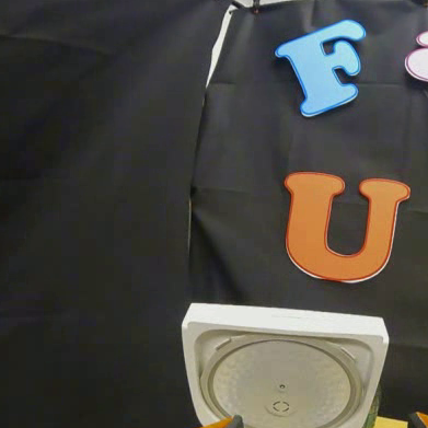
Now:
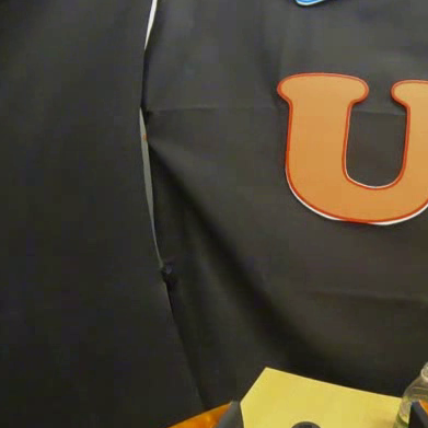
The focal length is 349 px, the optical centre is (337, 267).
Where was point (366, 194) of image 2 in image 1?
[339, 260]
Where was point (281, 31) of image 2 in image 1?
[290, 135]
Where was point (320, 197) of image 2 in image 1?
[307, 262]
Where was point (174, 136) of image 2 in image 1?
[210, 207]
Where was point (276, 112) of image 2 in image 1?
[282, 198]
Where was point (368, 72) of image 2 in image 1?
[345, 172]
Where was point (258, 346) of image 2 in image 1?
hidden
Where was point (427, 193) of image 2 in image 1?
[381, 260]
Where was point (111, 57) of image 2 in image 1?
[170, 143]
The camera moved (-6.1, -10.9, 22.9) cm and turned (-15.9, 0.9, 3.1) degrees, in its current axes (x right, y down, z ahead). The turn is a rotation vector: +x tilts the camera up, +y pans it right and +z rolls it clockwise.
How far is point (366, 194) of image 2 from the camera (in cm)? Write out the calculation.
Same point in image 1: (339, 260)
Lens distortion: too large to triangulate
Depth ≈ 56.7 cm
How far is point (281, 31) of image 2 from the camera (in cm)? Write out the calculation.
Same point in image 1: (290, 135)
Lens distortion: too large to triangulate
Depth ≈ 46.8 cm
